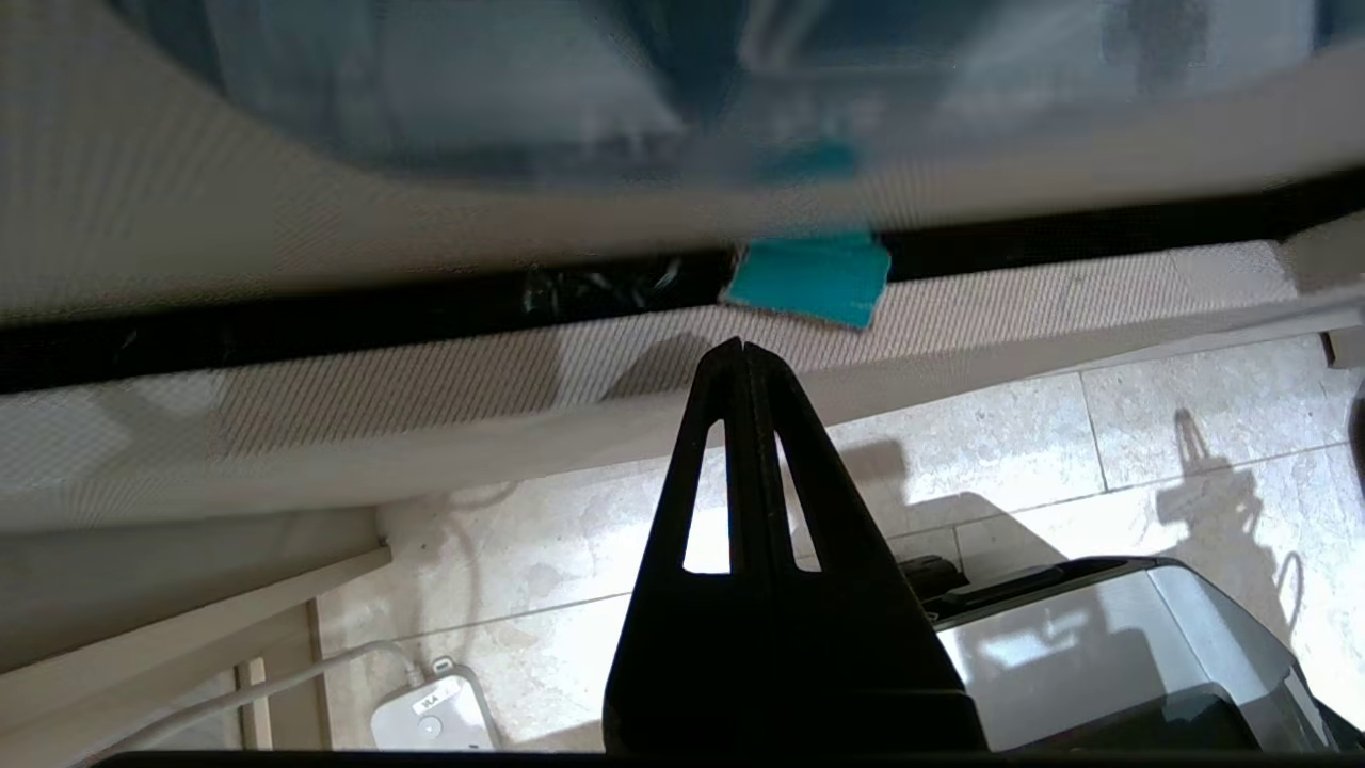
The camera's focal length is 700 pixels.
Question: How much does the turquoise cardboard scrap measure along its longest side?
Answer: 2.7 cm.

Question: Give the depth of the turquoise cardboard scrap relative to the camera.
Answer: 13.0 cm.

